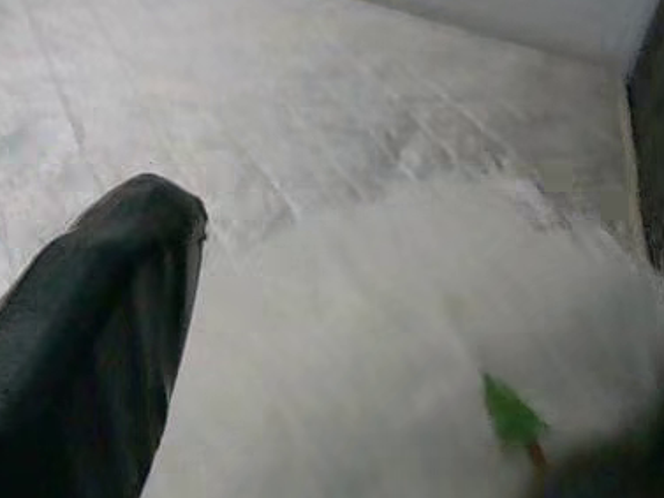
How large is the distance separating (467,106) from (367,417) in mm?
775

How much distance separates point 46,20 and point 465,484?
979 mm

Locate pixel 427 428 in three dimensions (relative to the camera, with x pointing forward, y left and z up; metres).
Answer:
(0.393, -0.052, -0.096)

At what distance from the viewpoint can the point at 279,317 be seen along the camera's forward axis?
44.1 centimetres

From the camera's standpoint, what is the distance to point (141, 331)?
3.12 inches

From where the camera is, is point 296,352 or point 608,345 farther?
point 608,345

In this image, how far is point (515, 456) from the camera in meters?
0.399

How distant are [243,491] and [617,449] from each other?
24.2 cm

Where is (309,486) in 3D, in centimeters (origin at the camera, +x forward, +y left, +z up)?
(36.0, 1.0, -11.5)

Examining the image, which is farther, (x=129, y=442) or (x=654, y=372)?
(x=654, y=372)

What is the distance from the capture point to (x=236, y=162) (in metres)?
0.850

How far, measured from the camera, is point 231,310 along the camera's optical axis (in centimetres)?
44.5

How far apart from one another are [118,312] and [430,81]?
1106 mm

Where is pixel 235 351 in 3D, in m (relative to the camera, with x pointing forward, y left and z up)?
(0.413, 0.054, -0.057)

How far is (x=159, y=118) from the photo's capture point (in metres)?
0.902

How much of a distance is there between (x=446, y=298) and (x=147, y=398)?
1.350 ft

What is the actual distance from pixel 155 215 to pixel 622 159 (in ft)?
3.397

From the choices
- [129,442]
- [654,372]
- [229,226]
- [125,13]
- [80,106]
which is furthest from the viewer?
[125,13]

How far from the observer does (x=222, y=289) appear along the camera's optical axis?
1.540 feet

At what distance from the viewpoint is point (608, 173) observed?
972mm

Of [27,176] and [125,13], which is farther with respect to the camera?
[125,13]

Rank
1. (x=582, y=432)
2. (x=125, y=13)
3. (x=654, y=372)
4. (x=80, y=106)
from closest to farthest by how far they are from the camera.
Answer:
(x=582, y=432) < (x=654, y=372) < (x=80, y=106) < (x=125, y=13)

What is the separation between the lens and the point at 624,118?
112.7cm
